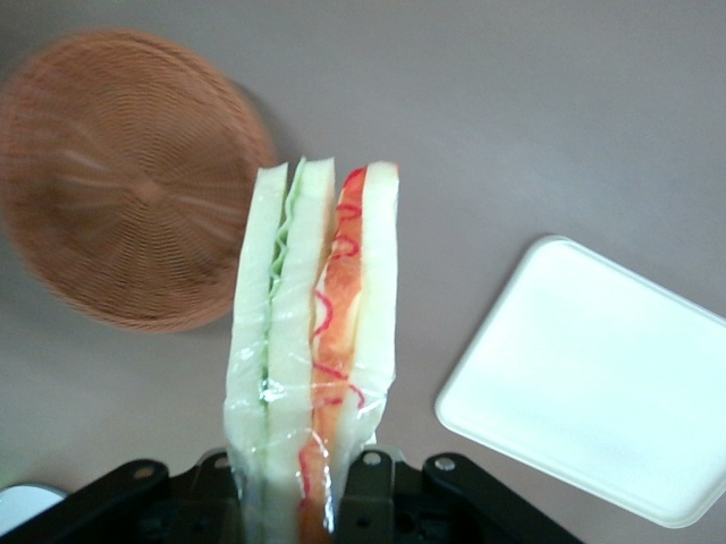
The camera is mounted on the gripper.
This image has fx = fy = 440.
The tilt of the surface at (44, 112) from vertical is 32 degrees.
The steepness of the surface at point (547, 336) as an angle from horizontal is 3 degrees.
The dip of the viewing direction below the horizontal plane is 75 degrees.
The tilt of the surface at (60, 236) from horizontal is 56 degrees.
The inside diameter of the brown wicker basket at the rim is 27.3 cm.
